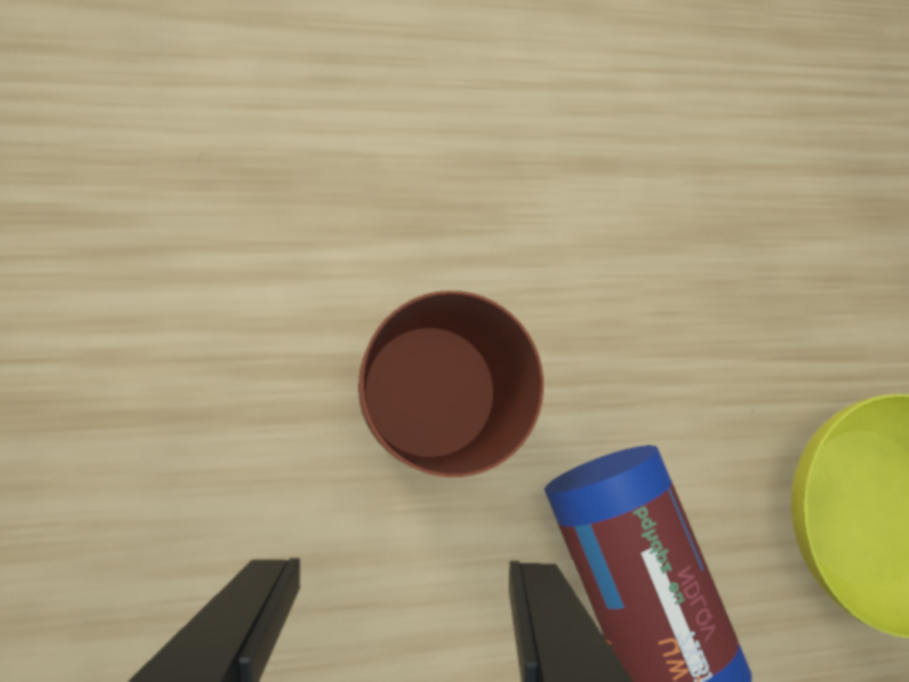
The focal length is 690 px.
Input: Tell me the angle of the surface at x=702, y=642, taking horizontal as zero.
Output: roughly 5°
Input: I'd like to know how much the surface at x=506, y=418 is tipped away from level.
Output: roughly 85°
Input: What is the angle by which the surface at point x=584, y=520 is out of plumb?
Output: roughly 38°
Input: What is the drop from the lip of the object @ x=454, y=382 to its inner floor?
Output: roughly 59 millimetres
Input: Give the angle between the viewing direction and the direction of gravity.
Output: roughly 13°
